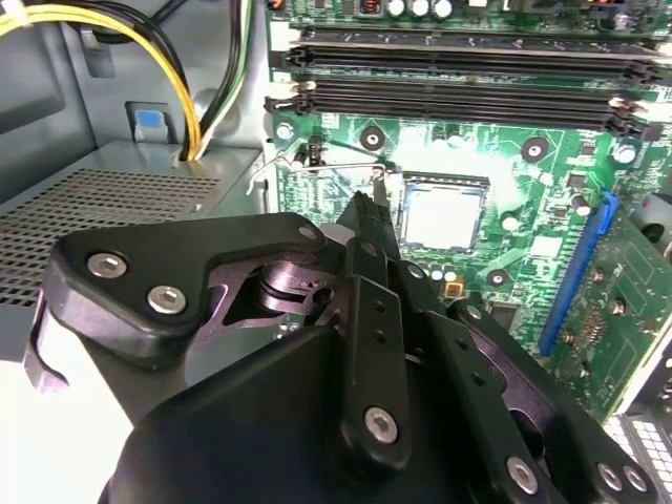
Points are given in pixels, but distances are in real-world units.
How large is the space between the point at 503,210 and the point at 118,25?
0.184m

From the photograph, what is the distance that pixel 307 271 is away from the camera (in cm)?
11.1

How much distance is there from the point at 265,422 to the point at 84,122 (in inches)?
9.04

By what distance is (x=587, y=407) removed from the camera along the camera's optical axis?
0.638 ft

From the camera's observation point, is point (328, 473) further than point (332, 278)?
No

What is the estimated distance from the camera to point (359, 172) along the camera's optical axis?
8.36 inches

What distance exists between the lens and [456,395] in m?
0.079

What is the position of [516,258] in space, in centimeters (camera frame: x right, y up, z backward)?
(9.9, -0.5, -22.6)

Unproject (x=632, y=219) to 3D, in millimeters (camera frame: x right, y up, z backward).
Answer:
(129, 13, -179)

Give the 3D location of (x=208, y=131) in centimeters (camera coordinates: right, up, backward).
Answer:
(-6.1, 5.7, -20.0)

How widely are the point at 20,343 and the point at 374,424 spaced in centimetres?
9.7

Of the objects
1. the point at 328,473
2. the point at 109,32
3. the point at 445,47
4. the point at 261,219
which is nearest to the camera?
the point at 328,473

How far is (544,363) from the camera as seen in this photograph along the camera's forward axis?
25.0cm

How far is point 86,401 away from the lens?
69mm

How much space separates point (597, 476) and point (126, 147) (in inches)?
9.39

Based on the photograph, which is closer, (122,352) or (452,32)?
(122,352)

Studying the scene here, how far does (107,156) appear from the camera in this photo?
8.28 inches

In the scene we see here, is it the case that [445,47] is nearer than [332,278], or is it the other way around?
[332,278]

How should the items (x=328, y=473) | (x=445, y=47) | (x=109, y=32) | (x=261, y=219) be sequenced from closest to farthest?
(x=328, y=473), (x=261, y=219), (x=445, y=47), (x=109, y=32)

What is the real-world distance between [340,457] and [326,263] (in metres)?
0.063

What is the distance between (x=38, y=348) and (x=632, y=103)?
0.686ft

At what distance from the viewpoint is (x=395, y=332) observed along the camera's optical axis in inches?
3.45

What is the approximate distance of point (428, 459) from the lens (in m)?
0.070
